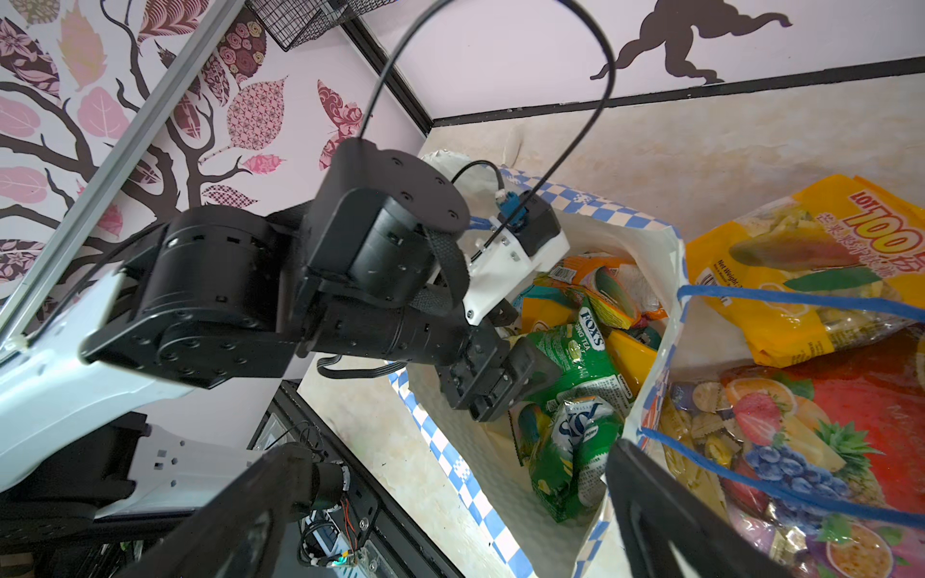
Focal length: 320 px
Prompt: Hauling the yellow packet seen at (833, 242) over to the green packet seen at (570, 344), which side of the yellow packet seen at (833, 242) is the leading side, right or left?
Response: Left.

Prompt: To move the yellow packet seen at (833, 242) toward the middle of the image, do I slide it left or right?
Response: Left.

